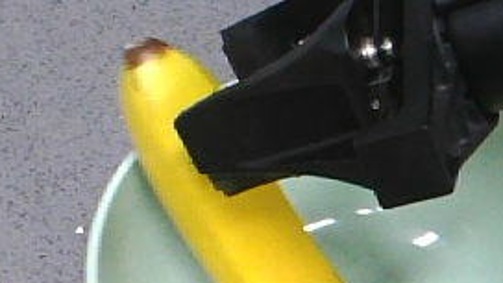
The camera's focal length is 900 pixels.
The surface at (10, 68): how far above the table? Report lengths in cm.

0.0 centimeters

